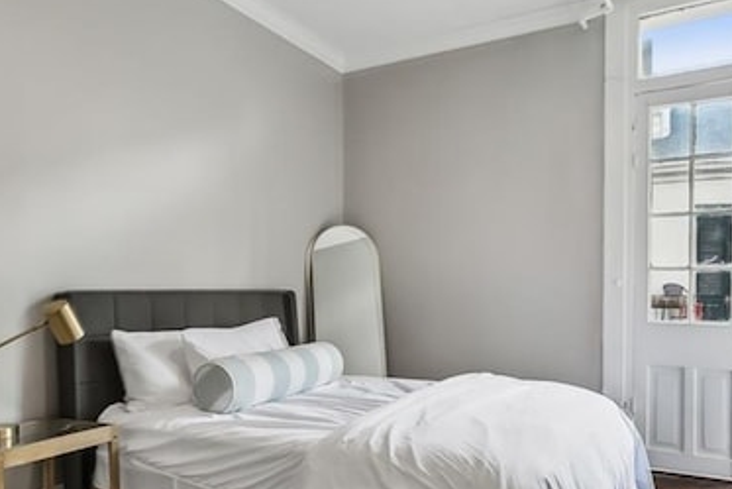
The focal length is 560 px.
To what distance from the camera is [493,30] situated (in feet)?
13.0

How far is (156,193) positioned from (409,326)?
6.71 feet

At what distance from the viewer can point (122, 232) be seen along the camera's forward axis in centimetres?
289

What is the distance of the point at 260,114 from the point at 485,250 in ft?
5.88

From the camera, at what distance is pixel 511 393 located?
2.35 metres

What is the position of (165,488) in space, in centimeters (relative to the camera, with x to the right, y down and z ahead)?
(-81, 99, 221)

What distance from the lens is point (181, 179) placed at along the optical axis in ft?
10.6

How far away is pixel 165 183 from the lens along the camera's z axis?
3.13 metres

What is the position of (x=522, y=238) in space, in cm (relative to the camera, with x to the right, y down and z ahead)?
(109, -3, 380)

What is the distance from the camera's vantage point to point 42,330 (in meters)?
2.53

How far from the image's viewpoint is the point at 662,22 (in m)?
3.61

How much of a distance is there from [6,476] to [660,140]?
12.8ft

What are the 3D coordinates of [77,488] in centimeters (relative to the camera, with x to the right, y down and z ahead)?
(-124, 106, 239)

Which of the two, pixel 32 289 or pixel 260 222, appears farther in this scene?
pixel 260 222

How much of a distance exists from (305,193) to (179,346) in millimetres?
1757

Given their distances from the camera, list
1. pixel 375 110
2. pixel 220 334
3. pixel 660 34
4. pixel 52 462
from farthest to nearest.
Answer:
pixel 375 110 → pixel 660 34 → pixel 220 334 → pixel 52 462

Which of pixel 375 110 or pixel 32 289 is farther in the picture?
pixel 375 110

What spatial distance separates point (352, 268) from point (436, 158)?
3.40 feet

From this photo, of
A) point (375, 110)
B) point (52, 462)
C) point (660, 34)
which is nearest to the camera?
point (52, 462)

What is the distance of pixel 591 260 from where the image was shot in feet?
11.6

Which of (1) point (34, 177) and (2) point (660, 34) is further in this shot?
(2) point (660, 34)

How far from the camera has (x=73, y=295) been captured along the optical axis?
257 cm

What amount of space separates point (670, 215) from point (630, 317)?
678 millimetres
